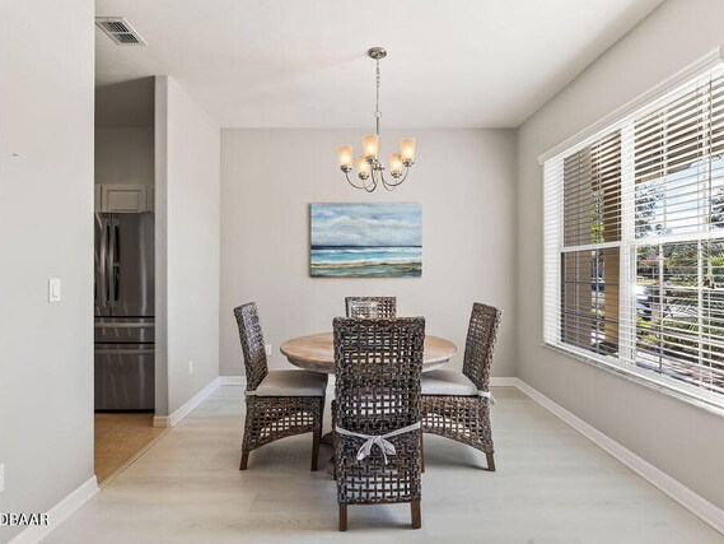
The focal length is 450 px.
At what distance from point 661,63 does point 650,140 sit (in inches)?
16.6

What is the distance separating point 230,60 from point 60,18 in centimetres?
121

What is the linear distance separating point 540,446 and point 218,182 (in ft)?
12.5

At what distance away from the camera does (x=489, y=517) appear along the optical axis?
2200 millimetres

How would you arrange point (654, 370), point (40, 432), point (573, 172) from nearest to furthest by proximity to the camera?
point (40, 432)
point (654, 370)
point (573, 172)

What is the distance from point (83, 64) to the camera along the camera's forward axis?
92.5 inches

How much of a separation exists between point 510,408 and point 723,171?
2.48 meters

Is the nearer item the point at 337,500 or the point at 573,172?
the point at 337,500

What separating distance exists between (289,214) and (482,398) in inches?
113

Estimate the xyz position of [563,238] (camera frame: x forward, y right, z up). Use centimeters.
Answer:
(386, 171, 28)

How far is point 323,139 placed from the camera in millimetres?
4733

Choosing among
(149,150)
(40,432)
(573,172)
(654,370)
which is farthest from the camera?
(149,150)

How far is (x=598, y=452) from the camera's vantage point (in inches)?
117

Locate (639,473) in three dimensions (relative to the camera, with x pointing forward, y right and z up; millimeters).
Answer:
(2670, 1625, -1179)

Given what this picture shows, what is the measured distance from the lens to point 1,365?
1.77 metres

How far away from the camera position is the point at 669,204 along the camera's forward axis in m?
2.53

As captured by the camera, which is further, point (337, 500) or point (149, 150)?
point (149, 150)

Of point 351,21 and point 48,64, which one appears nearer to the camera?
point 48,64

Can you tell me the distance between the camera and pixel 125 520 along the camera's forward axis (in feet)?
7.02

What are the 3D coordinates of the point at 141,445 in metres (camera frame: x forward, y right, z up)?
(3.10, -1.54, -1.21)

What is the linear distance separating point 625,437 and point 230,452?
2519mm

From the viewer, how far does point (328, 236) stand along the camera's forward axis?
473 centimetres

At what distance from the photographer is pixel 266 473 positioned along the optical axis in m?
2.66
